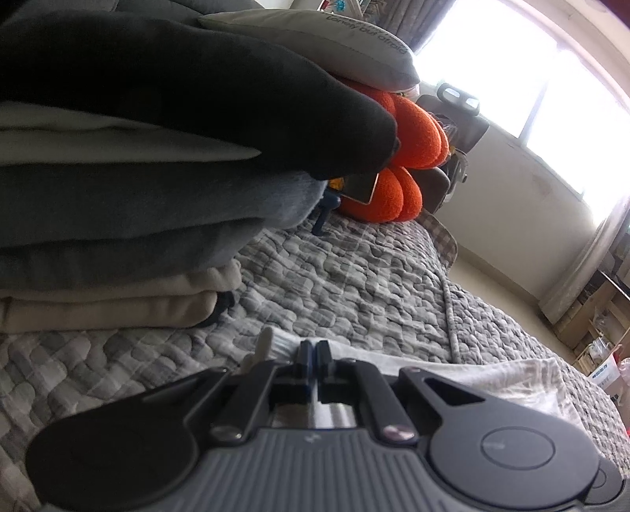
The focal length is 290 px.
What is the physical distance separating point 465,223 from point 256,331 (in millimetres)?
2274

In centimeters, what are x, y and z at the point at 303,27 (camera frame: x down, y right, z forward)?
(-37.5, -1.3, 32.2)

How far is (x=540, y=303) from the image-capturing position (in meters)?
1.993

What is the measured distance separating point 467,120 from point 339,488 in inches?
74.94

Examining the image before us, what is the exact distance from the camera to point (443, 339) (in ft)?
0.893

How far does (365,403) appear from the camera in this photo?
0.256ft

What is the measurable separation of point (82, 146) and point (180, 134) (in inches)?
1.59

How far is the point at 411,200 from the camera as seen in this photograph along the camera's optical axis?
50.7 centimetres

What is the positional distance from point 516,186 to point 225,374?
2.462m

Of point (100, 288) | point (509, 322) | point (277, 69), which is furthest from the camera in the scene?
point (509, 322)

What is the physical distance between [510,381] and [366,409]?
22.4cm

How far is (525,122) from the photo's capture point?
5.156ft

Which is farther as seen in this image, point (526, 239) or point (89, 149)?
point (526, 239)

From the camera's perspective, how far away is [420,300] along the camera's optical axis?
323 mm

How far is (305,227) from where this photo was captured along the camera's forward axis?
0.363 m

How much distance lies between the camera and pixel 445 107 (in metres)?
1.462

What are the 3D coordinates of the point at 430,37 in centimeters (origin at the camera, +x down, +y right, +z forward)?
(-166.3, 82.2, 140.3)

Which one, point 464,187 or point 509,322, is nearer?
point 509,322

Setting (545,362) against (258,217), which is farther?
(545,362)

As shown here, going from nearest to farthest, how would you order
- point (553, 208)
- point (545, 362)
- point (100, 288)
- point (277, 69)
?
1. point (277, 69)
2. point (100, 288)
3. point (545, 362)
4. point (553, 208)

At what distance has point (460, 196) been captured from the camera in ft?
6.524

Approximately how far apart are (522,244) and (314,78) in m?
2.542

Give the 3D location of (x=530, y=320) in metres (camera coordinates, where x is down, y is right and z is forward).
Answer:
(0.322, 1.641, 1.760)
